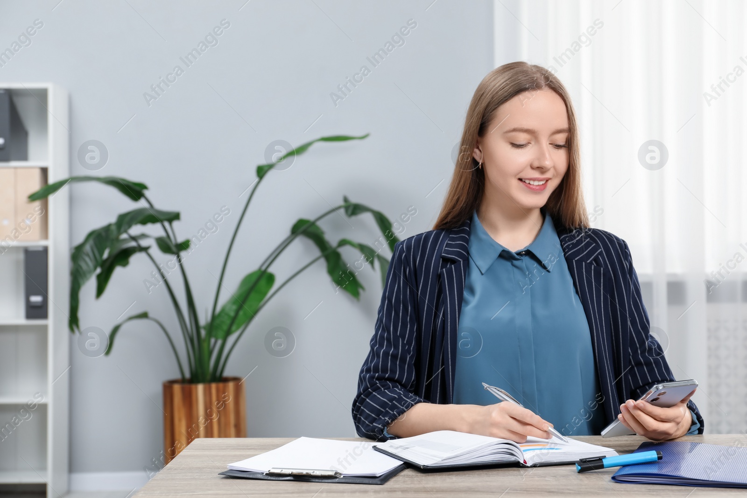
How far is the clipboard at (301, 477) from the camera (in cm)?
226.3
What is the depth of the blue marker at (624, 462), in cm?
227.6
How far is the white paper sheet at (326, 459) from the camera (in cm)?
232.7
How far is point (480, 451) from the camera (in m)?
2.313
